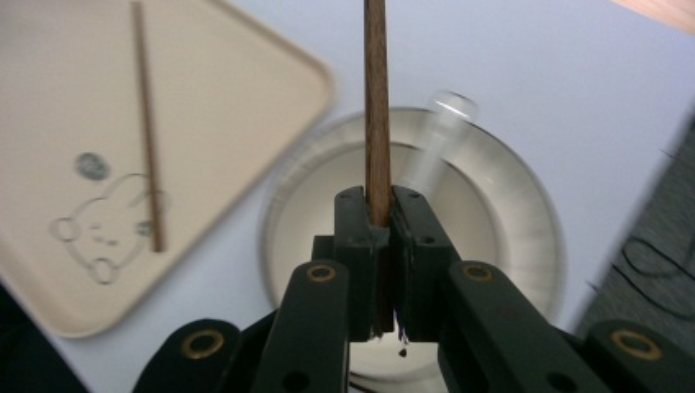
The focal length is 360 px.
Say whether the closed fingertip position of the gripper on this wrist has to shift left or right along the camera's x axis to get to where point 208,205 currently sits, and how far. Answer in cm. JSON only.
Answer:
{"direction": "left", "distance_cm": 11.0}

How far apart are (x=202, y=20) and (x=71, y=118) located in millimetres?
141

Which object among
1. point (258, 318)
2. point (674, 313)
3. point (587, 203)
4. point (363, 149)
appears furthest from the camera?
point (674, 313)

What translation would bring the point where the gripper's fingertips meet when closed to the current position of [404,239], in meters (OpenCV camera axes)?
(0.004, 0.004, -0.030)

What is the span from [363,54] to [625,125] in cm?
22.0

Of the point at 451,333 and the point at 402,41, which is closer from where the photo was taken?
the point at 451,333

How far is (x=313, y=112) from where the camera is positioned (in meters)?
0.286

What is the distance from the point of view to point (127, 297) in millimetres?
239

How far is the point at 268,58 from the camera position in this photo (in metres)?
0.307

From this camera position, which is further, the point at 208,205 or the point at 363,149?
the point at 208,205

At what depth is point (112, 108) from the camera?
0.972 feet

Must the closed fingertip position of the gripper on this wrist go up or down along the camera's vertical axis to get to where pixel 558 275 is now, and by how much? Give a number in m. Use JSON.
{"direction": "down", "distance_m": 0.041}

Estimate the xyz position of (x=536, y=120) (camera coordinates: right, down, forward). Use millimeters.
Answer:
(152, -61, 284)

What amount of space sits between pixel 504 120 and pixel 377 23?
0.672 feet

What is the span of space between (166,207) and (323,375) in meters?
0.251

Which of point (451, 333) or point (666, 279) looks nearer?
point (451, 333)

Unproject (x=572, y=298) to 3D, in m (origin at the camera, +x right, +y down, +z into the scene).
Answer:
(0.149, 0.068, 0.233)

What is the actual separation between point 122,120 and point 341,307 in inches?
12.04

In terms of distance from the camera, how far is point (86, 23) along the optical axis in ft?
1.096

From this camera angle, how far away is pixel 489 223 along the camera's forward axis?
17.9 centimetres

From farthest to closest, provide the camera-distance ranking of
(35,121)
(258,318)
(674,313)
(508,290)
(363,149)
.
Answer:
(674,313) → (35,121) → (258,318) → (363,149) → (508,290)

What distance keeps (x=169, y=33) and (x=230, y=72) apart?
0.258ft

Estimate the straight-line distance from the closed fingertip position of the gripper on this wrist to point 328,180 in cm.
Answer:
8.5

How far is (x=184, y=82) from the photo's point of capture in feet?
0.991

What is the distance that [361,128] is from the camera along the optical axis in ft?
0.835

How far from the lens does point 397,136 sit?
259 millimetres

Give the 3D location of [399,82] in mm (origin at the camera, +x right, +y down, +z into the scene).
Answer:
(44, -95, 299)
